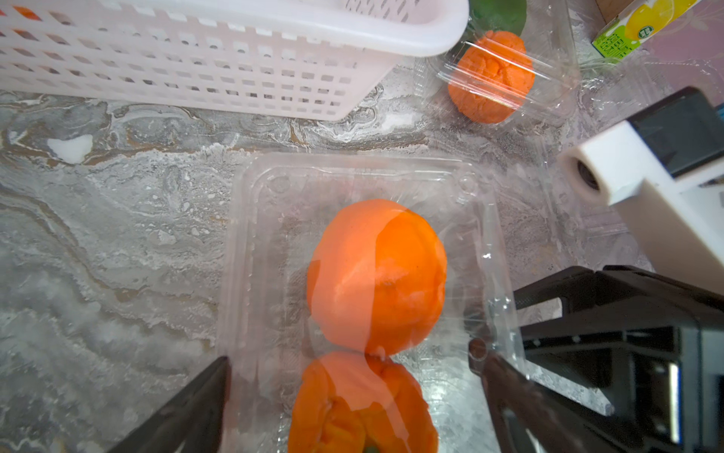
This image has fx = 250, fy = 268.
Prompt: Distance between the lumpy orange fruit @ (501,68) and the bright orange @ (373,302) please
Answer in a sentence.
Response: The 3D distance between the lumpy orange fruit @ (501,68) and the bright orange @ (373,302) comes to 20.3 centimeters.

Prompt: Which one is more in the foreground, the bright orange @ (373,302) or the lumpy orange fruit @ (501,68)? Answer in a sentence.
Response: Comparing the bright orange @ (373,302) with the lumpy orange fruit @ (501,68), the nearer to the camera is the bright orange.

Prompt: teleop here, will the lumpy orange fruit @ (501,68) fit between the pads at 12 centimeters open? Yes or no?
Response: Yes

